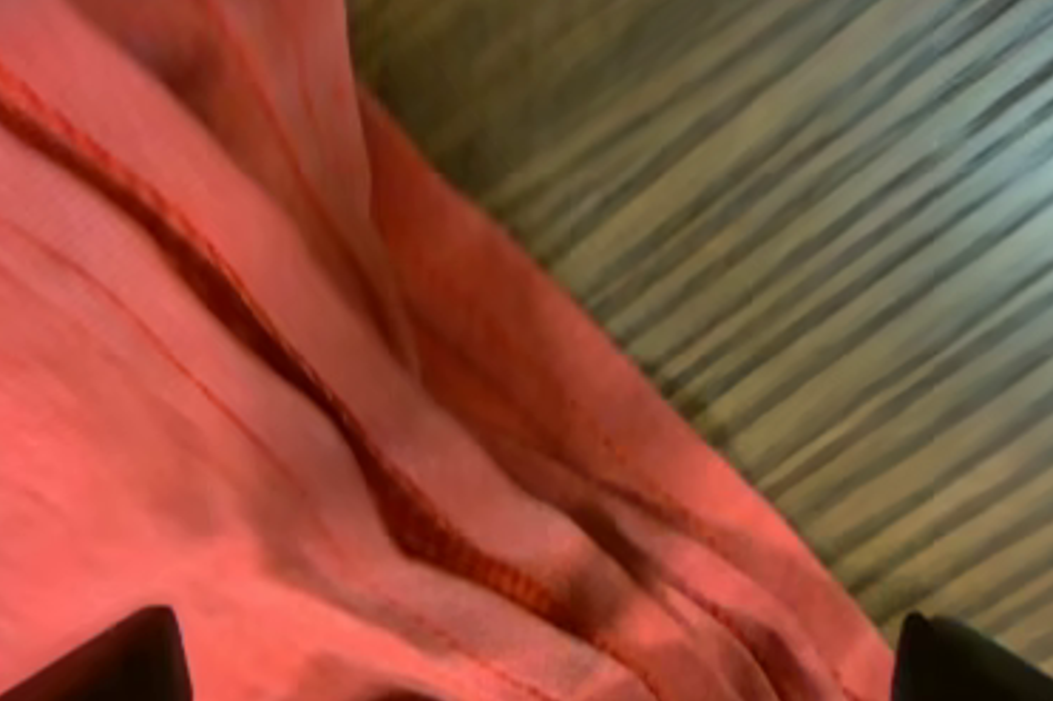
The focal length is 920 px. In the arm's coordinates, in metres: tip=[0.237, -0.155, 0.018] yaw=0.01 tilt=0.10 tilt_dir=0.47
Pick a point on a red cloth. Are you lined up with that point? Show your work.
Red cloth: at (120, 353)
Going straight down, the gripper lands at: (544, 526)
Error right in the picture ≈ -0.048 m
Error up in the picture ≈ 0.025 m
Picture right, in the arm's axes = (cos(yaw), sin(yaw)) = (cos(0.01), sin(0.01)) = (1.000, 0.010)
Picture up, in the arm's axes = (-sin(yaw), cos(yaw)) = (-0.010, 1.000)
Move = error right × picture right + error up × picture up = -0.048 × (1.000, 0.010) + 0.025 × (-0.010, 1.000) = (-0.048, 0.025) m
Target = tip + move = (0.237, -0.155) + (-0.048, 0.025) = (0.189, -0.130) m
Length of the move = √((-0.048)² + 0.025²) = 0.054 m
Lined up (within 0.02 m)? 0.054 ≥ 0.02, so no
